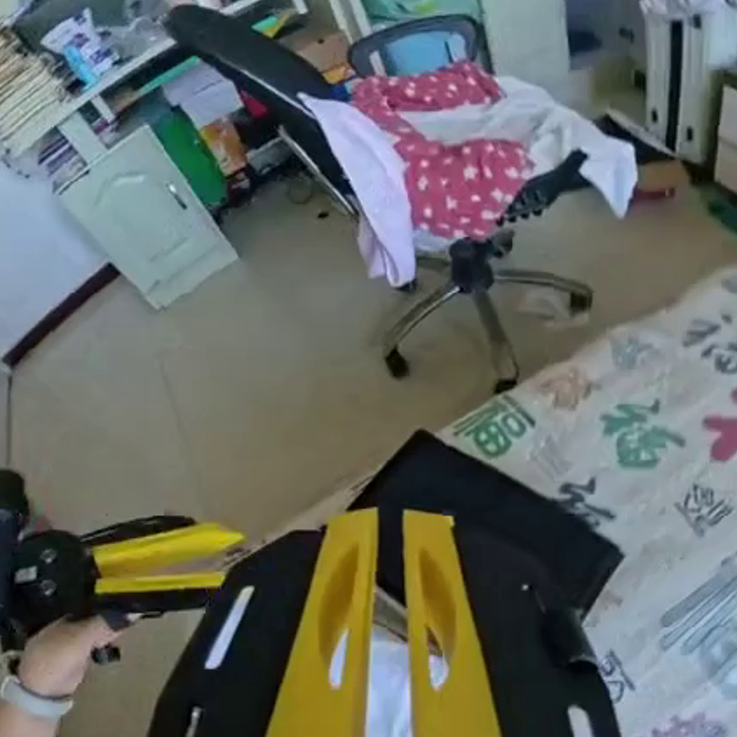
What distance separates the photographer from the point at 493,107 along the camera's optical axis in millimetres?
947

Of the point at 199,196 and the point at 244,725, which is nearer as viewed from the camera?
the point at 244,725

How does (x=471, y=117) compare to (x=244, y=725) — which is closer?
(x=244, y=725)

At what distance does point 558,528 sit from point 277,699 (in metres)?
0.481

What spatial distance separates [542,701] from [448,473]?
50.7 cm

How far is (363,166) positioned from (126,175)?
4.037ft

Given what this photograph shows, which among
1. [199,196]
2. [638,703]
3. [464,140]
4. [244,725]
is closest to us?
[244,725]

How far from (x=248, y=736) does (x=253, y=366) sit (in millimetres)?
1623

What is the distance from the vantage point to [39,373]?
2.203 m

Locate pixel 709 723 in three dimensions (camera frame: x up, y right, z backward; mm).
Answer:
(-334, 359, -328)

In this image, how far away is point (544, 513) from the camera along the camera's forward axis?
1.610 feet

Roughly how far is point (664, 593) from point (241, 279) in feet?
6.113

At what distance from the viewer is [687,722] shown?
33.8 cm

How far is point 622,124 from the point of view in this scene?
61.97 inches

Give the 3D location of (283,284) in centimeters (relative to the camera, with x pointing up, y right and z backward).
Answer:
(32.2, -31.8, -186.9)

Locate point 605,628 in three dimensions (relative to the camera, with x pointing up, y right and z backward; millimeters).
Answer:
(-263, 258, -431)

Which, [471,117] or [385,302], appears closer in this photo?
[471,117]

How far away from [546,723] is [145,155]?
1.939m

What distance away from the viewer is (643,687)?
1.237ft

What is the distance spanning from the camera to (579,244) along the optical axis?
1.537m

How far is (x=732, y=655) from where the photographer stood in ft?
1.194

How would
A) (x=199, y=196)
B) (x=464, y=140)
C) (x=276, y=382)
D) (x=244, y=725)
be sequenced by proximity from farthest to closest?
(x=199, y=196) > (x=276, y=382) > (x=464, y=140) > (x=244, y=725)

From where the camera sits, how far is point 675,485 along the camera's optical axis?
1.676 ft
